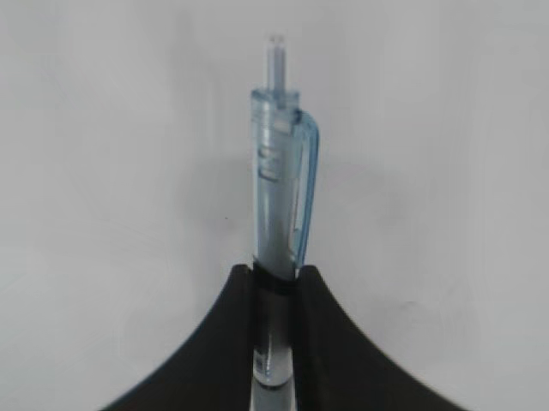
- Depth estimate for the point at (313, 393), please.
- roughly 7.2 cm
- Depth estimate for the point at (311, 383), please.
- roughly 7.5 cm
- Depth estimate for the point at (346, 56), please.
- roughly 13.9 cm
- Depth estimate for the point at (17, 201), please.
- roughly 15.9 cm
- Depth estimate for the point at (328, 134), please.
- roughly 14.8 cm
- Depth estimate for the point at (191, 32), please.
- roughly 13.6 cm
